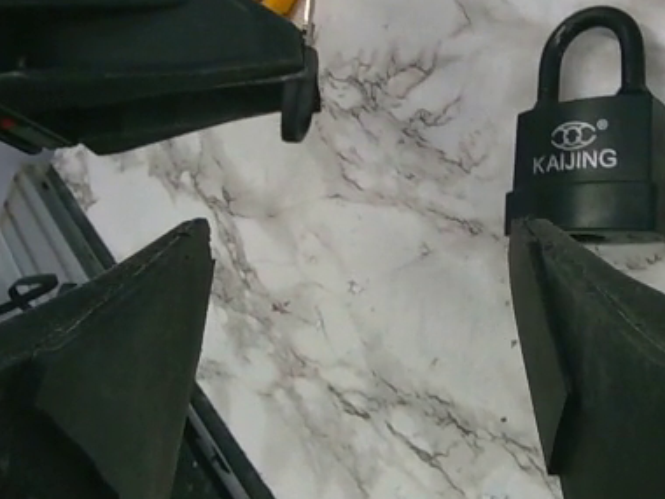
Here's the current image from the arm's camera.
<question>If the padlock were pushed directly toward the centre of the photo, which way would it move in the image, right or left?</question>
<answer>Left</answer>
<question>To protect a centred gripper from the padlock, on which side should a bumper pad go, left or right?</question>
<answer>Right</answer>
